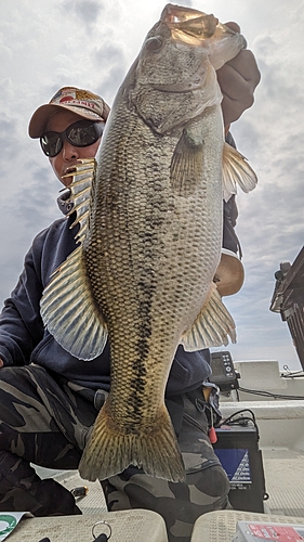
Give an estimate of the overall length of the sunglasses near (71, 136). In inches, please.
6.0

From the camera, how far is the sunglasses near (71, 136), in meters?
1.378

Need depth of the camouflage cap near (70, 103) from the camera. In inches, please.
55.1

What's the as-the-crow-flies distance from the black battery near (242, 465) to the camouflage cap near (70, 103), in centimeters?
91.8

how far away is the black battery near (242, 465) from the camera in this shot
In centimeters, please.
133.4

